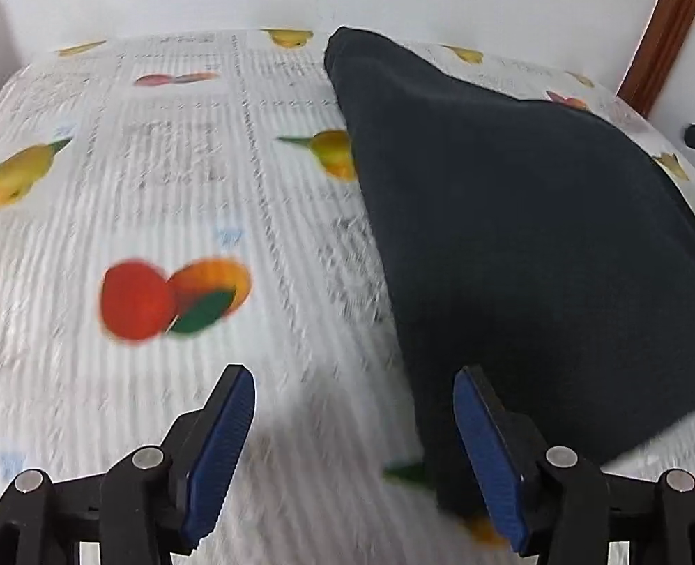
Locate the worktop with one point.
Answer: x=82, y=359
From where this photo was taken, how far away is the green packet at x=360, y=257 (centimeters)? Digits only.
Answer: No green packet visible.
